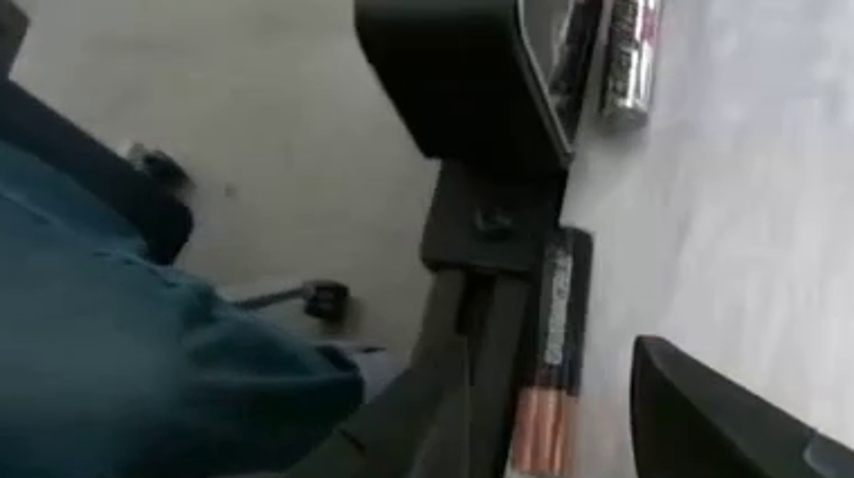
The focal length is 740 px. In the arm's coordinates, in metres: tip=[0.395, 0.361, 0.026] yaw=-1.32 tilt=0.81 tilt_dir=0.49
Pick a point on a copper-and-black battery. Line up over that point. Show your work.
Copper-and-black battery: at (553, 353)
Spot straight below the gripper: (575, 396)
Offset right in the picture ≈ -0.003 m
Offset up in the picture ≈ 0.008 m
Picture right, in the arm's axes = (cos(yaw), sin(yaw)) = (cos(-1.32), sin(-1.32)) = (0.248, -0.969)
Picture up, in the arm's axes = (-sin(yaw), cos(yaw)) = (0.969, 0.248)
Move = offset right × picture right + offset up × picture up = -0.003 × (0.248, -0.969) + 0.008 × (0.969, 0.248) = (0.007, 0.005) m
Target = tip + move = (0.395, 0.361) + (0.007, 0.005) = (0.402, 0.366) m
Distance to move = √(0.007² + 0.005²) = 0.009 m
Already lined up (within 0.02 m)? 0.009 < 0.02, so yes
